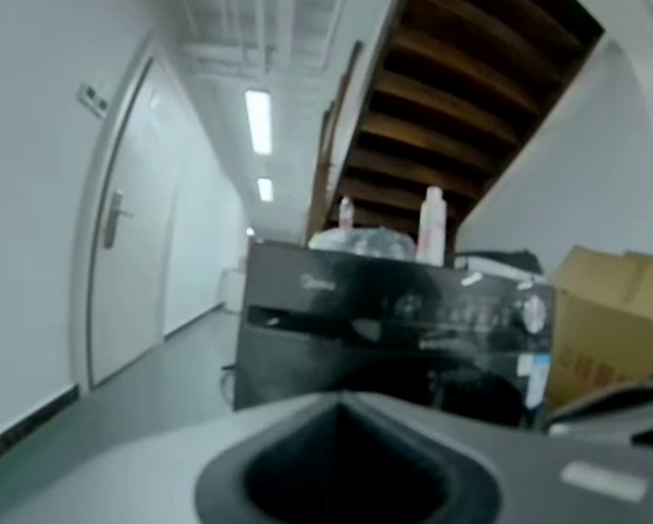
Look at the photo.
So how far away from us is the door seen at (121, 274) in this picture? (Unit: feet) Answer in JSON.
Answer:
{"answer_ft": 4.4}
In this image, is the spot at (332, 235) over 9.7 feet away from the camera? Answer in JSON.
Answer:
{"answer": false}
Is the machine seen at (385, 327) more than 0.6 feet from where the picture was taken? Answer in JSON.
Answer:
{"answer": true}
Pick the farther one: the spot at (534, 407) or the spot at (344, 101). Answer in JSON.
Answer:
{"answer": "spot at (344, 101)"}
